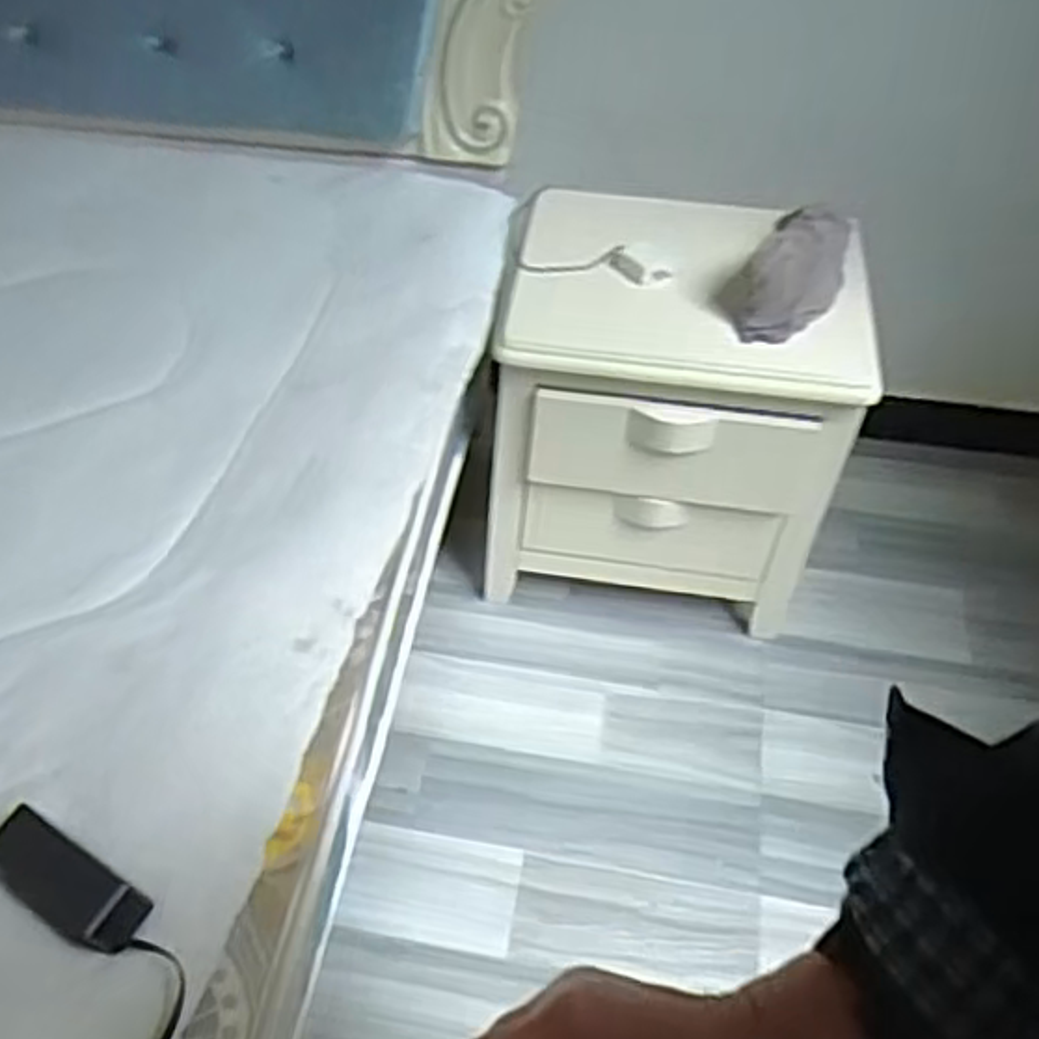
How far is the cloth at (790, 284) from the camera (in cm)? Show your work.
Edges: (847, 218), (740, 341)
Real size ≈ 20.4 cm
Apparent size = √((847 − 740)² + (341 − 218)²) = 163 px
Focal length ≈ 1110 px
Depth = focal length × real size ÷ apparent size = 1110 × 20.4 ÷ 163 = 138.9 cm
